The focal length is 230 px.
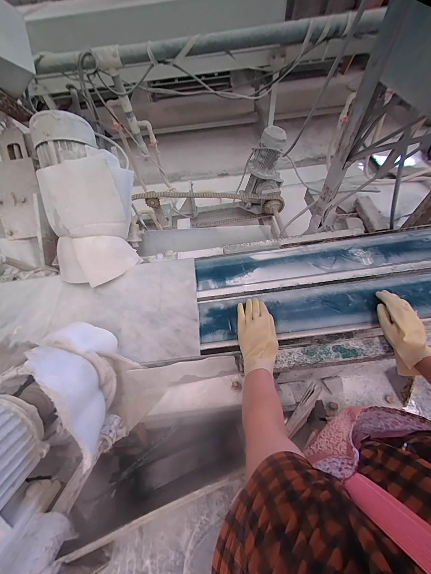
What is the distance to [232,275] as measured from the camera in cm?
66.4

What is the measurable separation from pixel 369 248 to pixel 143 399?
0.754 m

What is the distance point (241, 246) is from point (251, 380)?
0.436 meters

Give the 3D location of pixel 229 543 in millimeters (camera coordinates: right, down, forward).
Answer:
(11, 209, 184)

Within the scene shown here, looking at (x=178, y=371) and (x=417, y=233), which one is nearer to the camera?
(x=178, y=371)

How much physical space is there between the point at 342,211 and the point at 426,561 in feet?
3.853

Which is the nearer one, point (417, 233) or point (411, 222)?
point (417, 233)

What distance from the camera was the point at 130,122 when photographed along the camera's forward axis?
149.3cm

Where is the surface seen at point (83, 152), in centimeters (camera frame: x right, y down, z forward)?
(-34.4, -35.1, 59.3)

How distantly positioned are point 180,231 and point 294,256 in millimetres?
423

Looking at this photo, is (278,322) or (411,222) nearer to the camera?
(278,322)

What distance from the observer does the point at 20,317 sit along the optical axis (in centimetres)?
62.3

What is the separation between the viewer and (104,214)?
623 mm

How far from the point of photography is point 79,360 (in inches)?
17.20

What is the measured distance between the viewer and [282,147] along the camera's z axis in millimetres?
1297

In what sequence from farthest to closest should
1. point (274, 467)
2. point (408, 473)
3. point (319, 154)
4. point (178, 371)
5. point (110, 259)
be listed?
point (319, 154) → point (110, 259) → point (178, 371) → point (274, 467) → point (408, 473)

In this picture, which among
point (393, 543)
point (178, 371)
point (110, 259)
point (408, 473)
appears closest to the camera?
point (393, 543)

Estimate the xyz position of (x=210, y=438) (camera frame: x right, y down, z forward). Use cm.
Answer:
(-2.6, 73.9, 110.8)

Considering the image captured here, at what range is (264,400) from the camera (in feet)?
1.120

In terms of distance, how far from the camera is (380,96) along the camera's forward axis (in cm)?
44.2

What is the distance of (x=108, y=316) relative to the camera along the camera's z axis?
1.989 feet

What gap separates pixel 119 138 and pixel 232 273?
60.90 inches

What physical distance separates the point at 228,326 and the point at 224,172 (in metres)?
2.001
